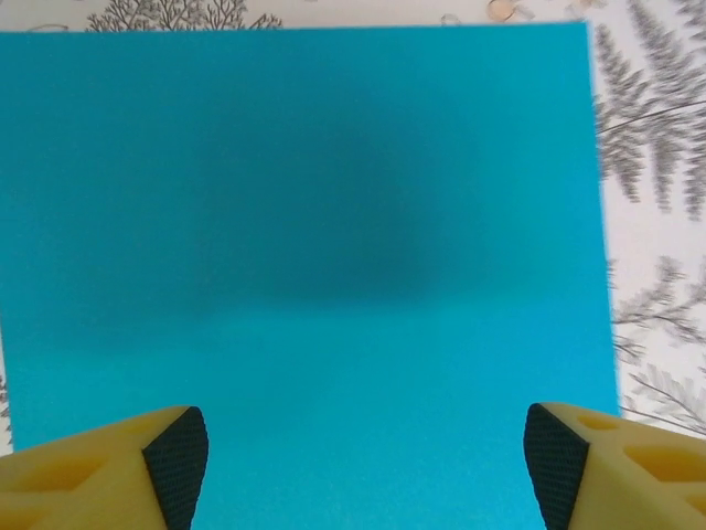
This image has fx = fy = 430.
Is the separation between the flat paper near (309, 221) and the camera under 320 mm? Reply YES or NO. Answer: YES
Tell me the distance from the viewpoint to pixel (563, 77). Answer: 142 mm
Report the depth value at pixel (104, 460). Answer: 69 mm
